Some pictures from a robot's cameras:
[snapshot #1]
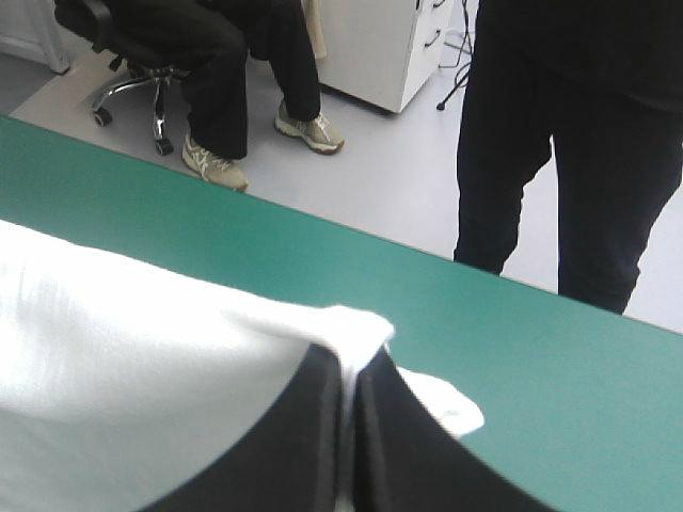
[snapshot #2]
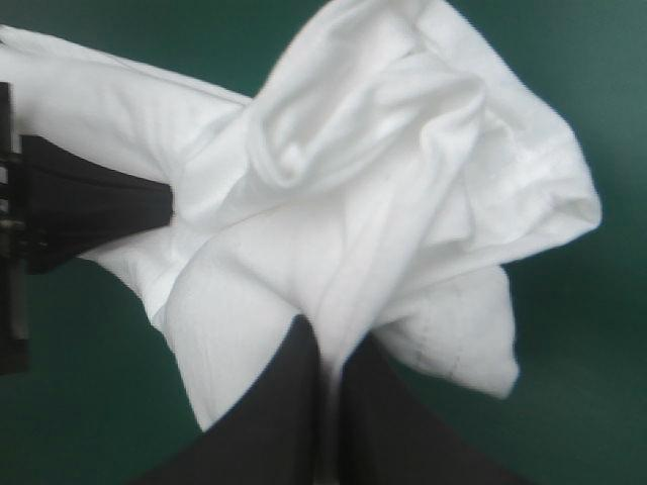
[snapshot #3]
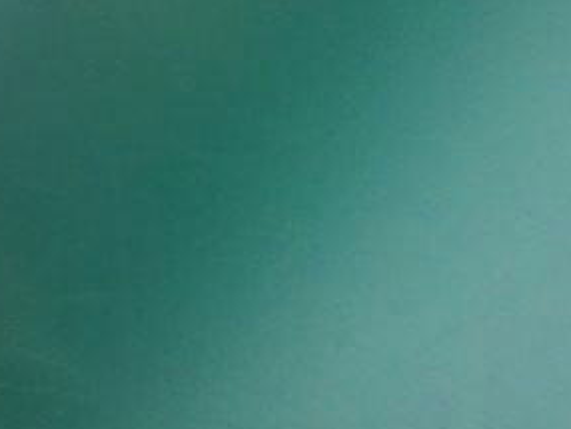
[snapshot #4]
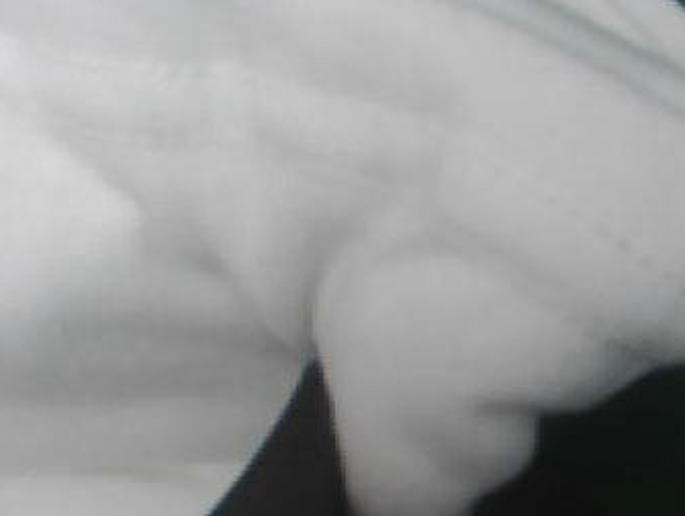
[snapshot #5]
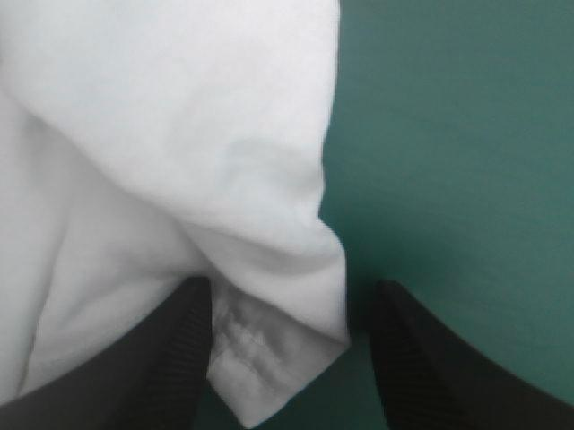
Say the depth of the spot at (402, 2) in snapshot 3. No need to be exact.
37 centimeters
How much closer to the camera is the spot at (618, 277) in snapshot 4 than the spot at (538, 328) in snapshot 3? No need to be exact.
23 centimeters
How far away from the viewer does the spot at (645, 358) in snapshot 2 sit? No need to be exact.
16 centimeters
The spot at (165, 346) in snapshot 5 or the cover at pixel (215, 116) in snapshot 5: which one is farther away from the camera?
the cover at pixel (215, 116) in snapshot 5
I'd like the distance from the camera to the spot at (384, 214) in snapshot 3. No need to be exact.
34 centimeters
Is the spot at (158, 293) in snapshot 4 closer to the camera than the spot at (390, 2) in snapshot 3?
yes
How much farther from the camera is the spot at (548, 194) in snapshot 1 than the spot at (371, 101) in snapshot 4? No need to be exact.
175 centimeters
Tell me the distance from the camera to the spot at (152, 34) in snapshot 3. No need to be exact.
37 centimeters
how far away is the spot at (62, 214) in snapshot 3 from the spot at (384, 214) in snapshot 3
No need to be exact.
11 centimeters
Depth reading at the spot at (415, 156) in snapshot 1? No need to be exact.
186 centimeters
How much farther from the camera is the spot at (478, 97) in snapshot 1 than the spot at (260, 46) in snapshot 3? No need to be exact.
55 centimeters
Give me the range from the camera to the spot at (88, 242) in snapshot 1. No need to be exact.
61 centimeters
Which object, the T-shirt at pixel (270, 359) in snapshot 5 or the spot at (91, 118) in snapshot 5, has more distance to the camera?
the T-shirt at pixel (270, 359) in snapshot 5
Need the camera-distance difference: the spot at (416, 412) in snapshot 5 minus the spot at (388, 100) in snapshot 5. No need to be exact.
-3 centimeters
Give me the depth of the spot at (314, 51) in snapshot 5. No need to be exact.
11 centimeters
